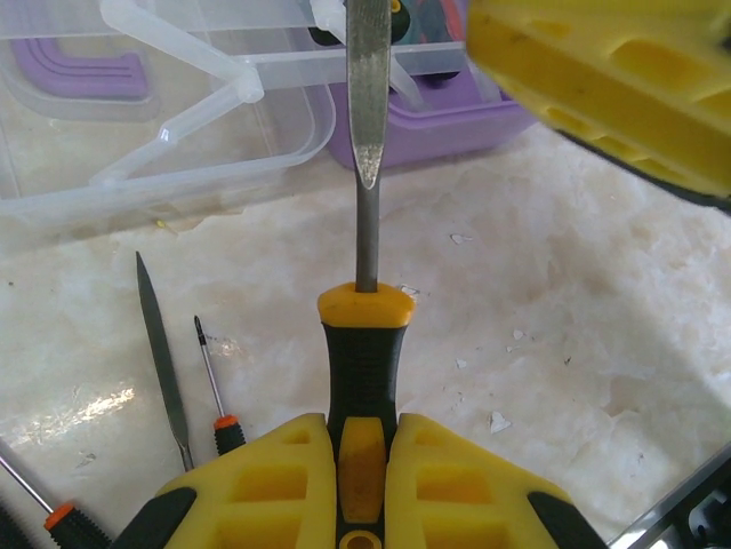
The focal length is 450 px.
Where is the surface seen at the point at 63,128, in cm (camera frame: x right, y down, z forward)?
(-14.3, -7.2, 21.5)

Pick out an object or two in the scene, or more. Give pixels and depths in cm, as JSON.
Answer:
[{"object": "black-and-yellow screwdriver", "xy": [363, 366], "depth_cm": 7.9}, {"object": "flat file", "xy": [161, 344], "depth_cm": 21.1}, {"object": "box", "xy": [457, 127], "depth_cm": 22.4}]

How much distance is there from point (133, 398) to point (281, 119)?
16.6 centimetres

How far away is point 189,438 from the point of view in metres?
0.209

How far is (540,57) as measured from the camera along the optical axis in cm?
8.3

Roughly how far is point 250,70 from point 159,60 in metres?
0.120

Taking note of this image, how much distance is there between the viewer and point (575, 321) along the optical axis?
308 millimetres

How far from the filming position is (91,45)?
226mm

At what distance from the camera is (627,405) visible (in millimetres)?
310

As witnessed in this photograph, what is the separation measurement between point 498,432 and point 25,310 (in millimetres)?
254

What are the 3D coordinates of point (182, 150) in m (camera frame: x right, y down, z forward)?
(-0.092, -0.067, 0.234)

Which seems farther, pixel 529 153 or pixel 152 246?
pixel 529 153

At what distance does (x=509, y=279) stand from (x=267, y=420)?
17.6 cm

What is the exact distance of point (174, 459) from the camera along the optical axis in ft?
0.672

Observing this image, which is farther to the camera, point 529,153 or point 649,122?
point 529,153

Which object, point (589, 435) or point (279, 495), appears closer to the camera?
point (279, 495)

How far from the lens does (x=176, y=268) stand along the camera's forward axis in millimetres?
222

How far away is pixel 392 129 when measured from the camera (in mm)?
207
